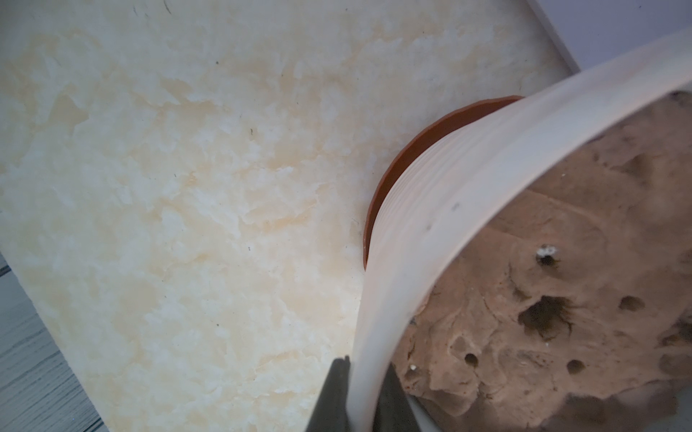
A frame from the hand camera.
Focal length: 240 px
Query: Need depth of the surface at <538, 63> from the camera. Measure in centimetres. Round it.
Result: 18 cm
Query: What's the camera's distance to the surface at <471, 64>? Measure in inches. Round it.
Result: 7 in
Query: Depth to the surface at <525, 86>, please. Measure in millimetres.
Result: 183 mm
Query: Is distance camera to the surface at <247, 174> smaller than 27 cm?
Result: Yes
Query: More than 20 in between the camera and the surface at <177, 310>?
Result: No
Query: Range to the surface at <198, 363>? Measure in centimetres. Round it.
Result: 28 cm
